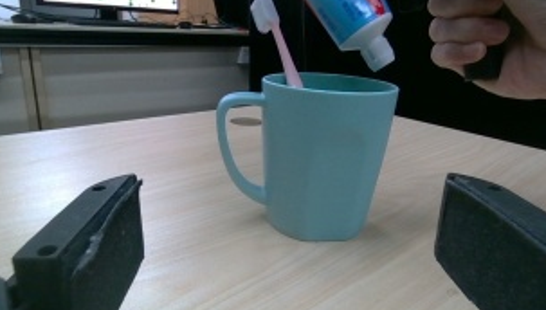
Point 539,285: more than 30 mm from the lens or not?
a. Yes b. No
a. Yes
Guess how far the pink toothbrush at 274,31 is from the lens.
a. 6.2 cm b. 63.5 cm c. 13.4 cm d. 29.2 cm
d. 29.2 cm
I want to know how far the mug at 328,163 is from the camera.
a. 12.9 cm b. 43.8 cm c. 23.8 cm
c. 23.8 cm
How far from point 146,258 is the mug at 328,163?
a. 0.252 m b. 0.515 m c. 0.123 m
c. 0.123 m
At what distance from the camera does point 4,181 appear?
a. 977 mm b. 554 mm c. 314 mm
c. 314 mm
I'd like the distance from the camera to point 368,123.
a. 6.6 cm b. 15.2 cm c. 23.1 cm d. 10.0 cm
c. 23.1 cm
